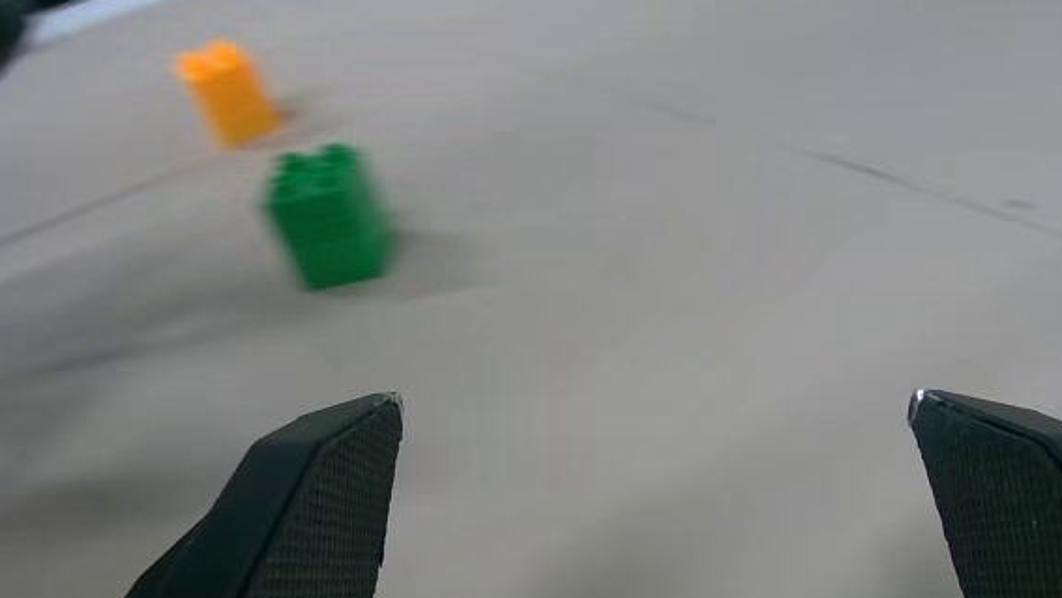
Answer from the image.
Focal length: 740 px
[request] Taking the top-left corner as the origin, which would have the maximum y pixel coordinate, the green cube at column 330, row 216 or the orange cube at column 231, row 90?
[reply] the green cube
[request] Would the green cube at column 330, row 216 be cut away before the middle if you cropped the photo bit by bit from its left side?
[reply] yes
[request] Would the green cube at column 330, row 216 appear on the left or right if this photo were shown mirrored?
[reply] right
